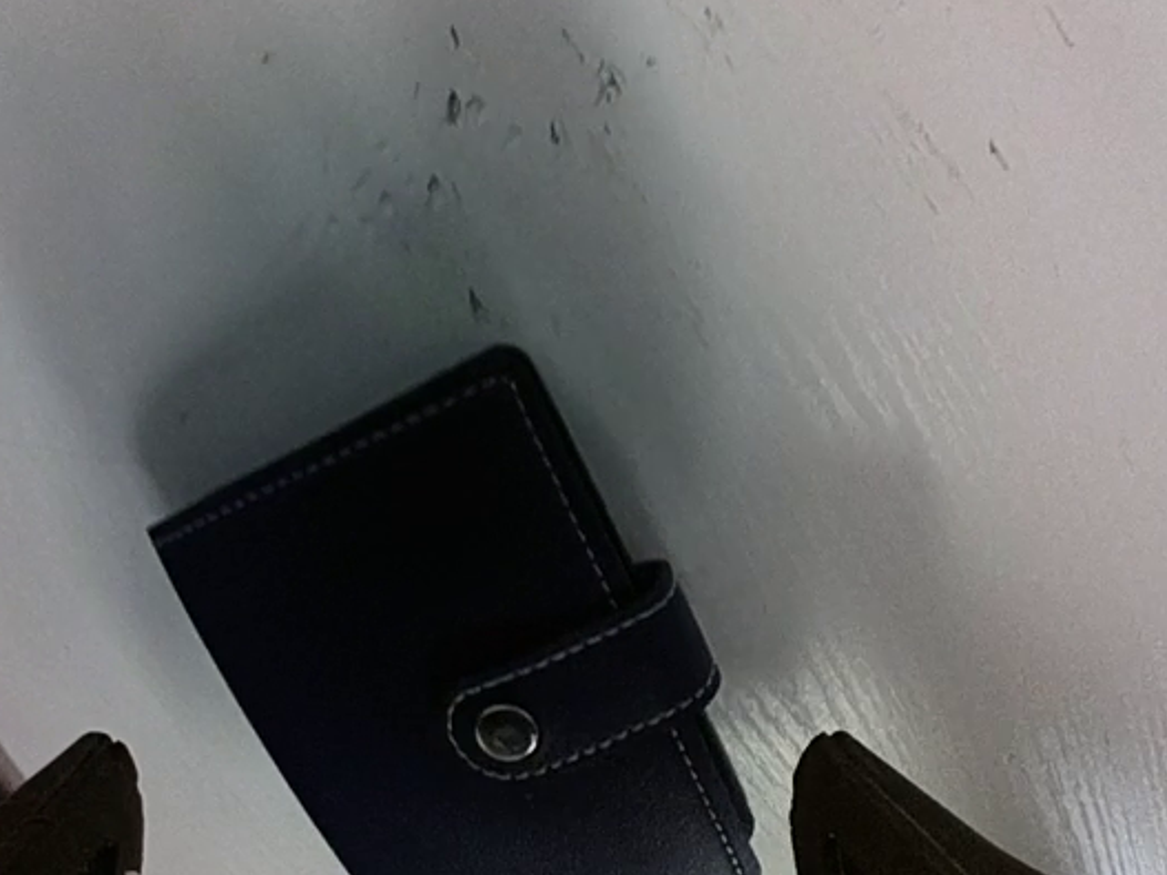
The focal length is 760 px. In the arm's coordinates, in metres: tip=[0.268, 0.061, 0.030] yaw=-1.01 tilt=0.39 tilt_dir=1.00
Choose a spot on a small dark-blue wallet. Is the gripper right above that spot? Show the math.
Small dark-blue wallet: pixel (477, 690)
Going straight down, the gripper lands at: (515, 727)
Offset right in the picture ≈ -0.006 m
Offset up in the picture ≈ 0.006 m
Picture right, in the arm's axes = (cos(yaw), sin(yaw)) = (cos(-1.01), sin(-1.01)) = (0.532, -0.847)
Picture up, in the arm's axes = (-sin(yaw), cos(yaw)) = (0.847, 0.532)
Move = offset right · picture right + offset up · picture up = -0.006 · (0.532, -0.847) + 0.006 · (0.847, 0.532) = (0.002, 0.008) m
Target = tip + move = (0.268, 0.061) + (0.002, 0.008) = (0.270, 0.069) m
Distance to move = √(0.002² + 0.008²) = 0.008 m
Lined up (within 0.02 m)? 0.008 < 0.02, so yes
